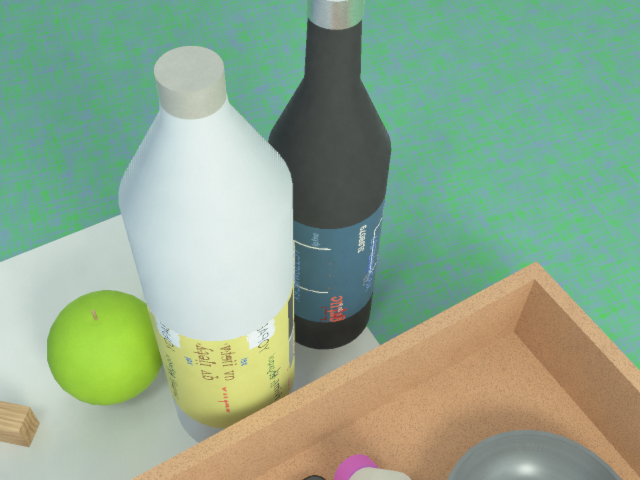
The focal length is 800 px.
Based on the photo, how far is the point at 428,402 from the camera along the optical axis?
23.19 inches

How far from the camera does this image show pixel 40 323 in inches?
24.68

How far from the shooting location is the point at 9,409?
1.815ft

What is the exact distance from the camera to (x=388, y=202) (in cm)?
71.2

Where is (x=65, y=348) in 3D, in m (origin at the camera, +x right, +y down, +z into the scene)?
(-0.170, 0.073, 0.537)

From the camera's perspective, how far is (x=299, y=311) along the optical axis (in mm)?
582

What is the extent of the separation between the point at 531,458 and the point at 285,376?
180 mm

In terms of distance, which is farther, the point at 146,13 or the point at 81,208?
the point at 146,13

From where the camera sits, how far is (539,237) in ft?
2.267

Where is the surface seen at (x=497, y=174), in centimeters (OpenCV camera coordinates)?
(16.3, -6.0, 73.4)

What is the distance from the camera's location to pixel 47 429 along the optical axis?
57.4 centimetres

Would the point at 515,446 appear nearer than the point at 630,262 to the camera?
Yes

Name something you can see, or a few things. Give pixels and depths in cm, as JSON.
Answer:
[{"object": "bottle", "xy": [212, 247], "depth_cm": 37.9}]

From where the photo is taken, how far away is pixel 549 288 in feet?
1.855

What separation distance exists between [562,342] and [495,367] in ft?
0.191

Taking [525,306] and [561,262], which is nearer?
[525,306]

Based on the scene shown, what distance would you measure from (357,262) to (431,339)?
0.073 meters

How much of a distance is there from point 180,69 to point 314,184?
0.142 metres
